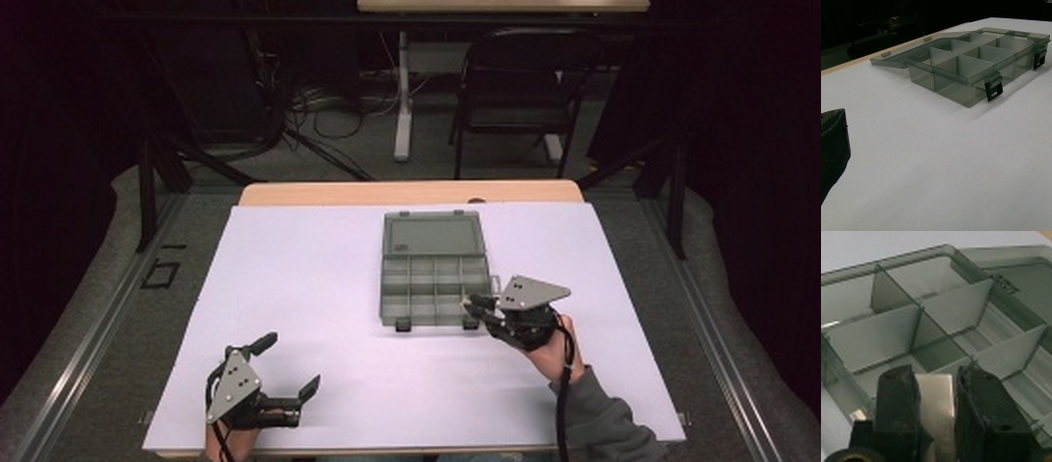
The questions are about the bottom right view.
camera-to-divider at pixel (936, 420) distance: 9.3 cm.
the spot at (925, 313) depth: 23.8 cm.
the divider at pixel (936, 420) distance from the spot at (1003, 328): 20.8 cm.
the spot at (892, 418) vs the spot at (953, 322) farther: The spot at (953, 322).
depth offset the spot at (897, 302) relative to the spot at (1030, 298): -8.2 cm.
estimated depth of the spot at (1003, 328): 29.4 cm.
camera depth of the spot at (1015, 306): 27.1 cm.
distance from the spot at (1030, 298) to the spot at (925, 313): 13.2 cm.
